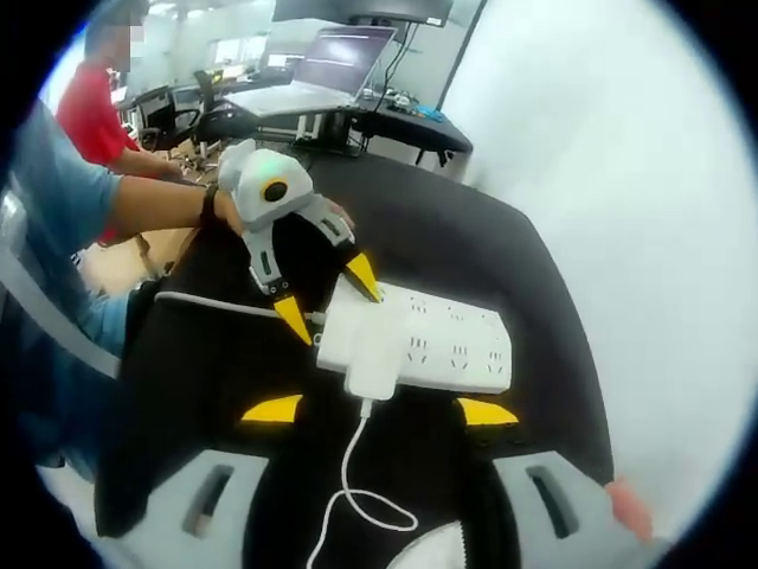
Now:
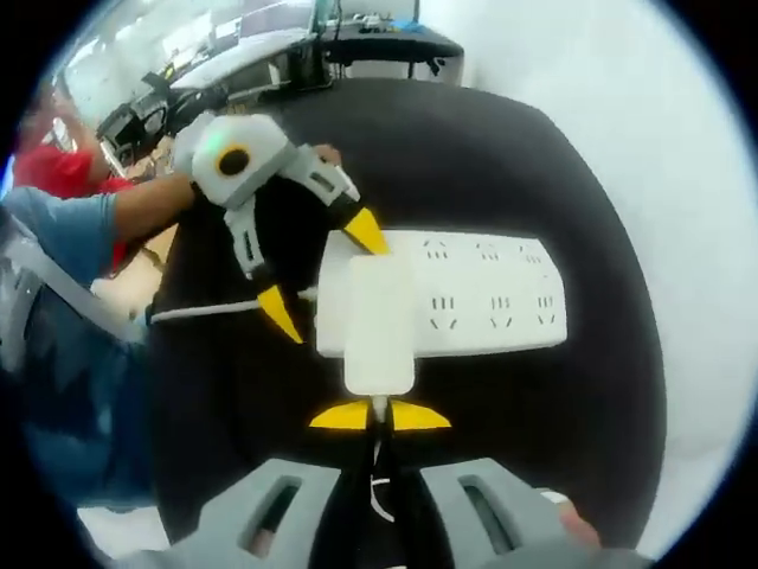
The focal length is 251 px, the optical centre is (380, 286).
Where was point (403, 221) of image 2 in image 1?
[393, 277]
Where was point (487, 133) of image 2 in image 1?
[472, 225]
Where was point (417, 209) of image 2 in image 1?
[405, 275]
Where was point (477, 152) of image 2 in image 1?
[461, 240]
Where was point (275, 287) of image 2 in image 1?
[291, 300]
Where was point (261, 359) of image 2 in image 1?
[257, 358]
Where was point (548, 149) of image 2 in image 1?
[522, 246]
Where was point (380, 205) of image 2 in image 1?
[378, 265]
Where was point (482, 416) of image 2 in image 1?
[437, 441]
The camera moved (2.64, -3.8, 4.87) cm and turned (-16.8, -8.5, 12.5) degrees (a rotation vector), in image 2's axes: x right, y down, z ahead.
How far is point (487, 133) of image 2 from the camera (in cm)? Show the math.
Same point in image 1: (472, 225)
Lens distortion: too large to triangulate
Depth by eye: about 32.3 cm
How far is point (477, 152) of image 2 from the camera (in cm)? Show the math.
Same point in image 1: (461, 240)
Lens distortion: too large to triangulate
Depth by eye: about 29.6 cm
